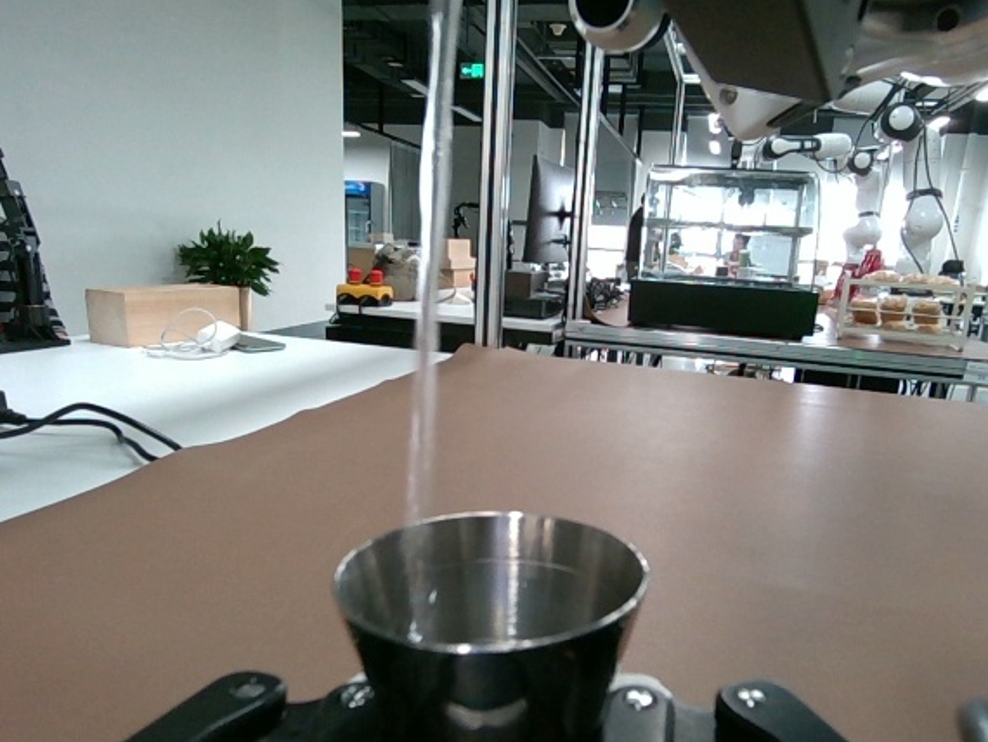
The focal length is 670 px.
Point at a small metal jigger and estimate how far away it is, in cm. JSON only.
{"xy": [491, 619], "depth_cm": 17.3}
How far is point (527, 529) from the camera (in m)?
0.173
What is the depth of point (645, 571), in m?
0.143
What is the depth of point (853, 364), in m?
1.591
